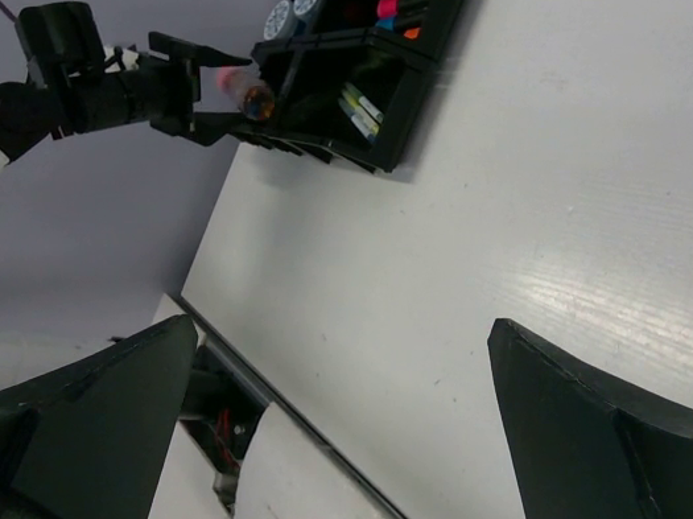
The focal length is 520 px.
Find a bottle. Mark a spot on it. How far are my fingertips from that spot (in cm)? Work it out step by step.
Where the fingertips would meet: pixel (339, 328), depth ≈ 14.9 cm
Bottle: pixel (252, 97), depth ≈ 63.3 cm
Ahead = object depth - fingertip depth = 63.3 - 14.9 = 48.4 cm
Right of the fingertips ≈ -12.6 cm
Down from the fingertips ≈ -22.1 cm
Straight-line distance = √(ahead² + right² + down²) = √(48.4² + (-12.6)² + (-22.1)²) = 54.7 cm
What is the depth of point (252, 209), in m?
0.762
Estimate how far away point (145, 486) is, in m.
0.119
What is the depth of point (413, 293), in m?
0.486
